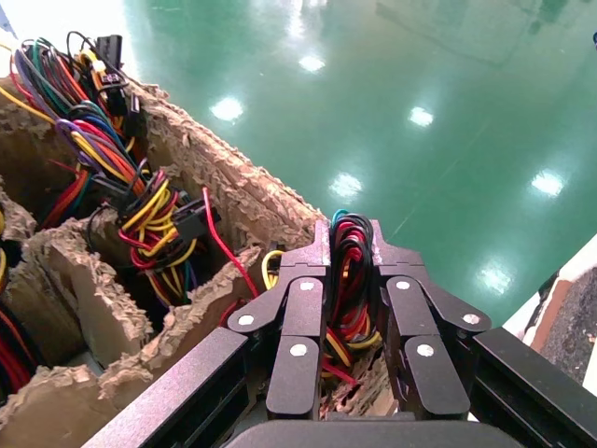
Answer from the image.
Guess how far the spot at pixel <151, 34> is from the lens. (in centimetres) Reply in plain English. The distance from the camera to the spot at pixel <151, 34> is 208 cm.
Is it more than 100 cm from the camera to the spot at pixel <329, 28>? Yes
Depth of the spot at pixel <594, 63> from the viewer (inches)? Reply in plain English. Measured from the camera, the spot at pixel <594, 63> is 85 in away.
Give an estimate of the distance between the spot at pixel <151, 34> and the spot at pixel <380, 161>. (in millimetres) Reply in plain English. Measured point to point, the spot at pixel <151, 34> and the spot at pixel <380, 161> are 1358 mm apart.
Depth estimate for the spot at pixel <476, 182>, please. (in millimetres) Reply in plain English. The spot at pixel <476, 182> appears at a camera distance of 1559 mm.
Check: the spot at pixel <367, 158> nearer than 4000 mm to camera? Yes
